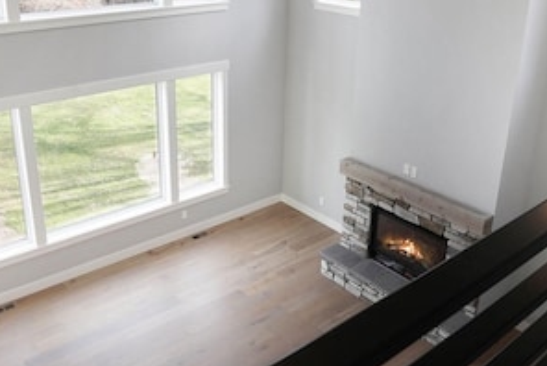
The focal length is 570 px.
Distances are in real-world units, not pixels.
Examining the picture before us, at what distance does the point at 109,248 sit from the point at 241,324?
73.1 inches

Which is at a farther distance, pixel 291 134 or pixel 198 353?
pixel 291 134

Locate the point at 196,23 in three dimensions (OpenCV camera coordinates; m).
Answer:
(-0.89, -1.86, 6.42)

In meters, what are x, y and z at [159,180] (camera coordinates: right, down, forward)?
(-1.40, -0.06, 7.01)

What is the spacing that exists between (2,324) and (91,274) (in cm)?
106

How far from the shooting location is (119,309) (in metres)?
6.12

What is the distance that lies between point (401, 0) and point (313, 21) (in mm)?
1742

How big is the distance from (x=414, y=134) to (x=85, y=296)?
3.86 metres

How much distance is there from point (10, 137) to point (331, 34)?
12.4ft

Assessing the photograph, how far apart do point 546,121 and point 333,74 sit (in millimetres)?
2535

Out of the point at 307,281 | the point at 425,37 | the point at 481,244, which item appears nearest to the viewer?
the point at 481,244

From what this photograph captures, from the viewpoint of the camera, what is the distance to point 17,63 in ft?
17.3

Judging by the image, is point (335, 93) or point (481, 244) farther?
point (335, 93)

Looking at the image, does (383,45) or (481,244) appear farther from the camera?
(383,45)

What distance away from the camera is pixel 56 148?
5.99 metres

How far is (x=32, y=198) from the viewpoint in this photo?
5.90 metres

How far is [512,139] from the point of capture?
5.03 meters

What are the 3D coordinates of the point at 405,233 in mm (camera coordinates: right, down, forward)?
(1379, 505, 6156)

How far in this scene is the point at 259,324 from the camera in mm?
6020

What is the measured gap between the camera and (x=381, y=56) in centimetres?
575

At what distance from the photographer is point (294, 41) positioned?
7.27 metres

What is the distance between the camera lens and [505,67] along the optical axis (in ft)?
15.7

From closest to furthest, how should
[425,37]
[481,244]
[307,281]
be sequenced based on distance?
1. [481,244]
2. [425,37]
3. [307,281]
